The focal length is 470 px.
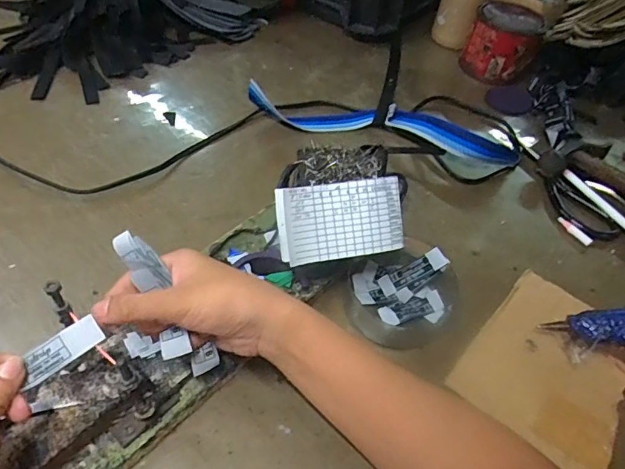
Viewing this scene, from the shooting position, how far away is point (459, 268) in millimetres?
486

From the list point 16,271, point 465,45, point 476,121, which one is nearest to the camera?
point 16,271

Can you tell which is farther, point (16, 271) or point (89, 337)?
point (16, 271)

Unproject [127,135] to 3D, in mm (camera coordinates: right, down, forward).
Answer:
(-227, -122, 574)

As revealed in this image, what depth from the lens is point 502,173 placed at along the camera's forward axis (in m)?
0.58

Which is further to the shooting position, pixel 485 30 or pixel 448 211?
pixel 485 30

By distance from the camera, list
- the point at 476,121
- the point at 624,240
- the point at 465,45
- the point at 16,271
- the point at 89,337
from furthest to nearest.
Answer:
the point at 465,45, the point at 476,121, the point at 624,240, the point at 16,271, the point at 89,337

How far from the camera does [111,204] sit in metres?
0.49

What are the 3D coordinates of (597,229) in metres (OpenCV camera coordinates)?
(0.322, -0.005, 0.530)

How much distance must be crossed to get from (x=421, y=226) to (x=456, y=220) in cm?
4.5

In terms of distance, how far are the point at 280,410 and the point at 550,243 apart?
343 millimetres

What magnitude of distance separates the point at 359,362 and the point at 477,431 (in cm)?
8.3

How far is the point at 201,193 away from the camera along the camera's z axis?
1.706ft

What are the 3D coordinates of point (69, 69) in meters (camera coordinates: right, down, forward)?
(-0.334, -0.226, 0.644)

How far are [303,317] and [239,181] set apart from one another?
27.7 centimetres

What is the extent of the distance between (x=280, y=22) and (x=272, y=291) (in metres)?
0.64

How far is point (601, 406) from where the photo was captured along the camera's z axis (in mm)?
392

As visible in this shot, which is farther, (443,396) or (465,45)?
(465,45)

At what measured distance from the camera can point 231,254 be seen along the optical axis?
1.444ft

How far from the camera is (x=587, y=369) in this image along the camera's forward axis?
1.367 ft

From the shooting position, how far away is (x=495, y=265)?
0.49 m

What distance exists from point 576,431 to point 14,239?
1.743 feet

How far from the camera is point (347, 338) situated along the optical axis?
30.6cm
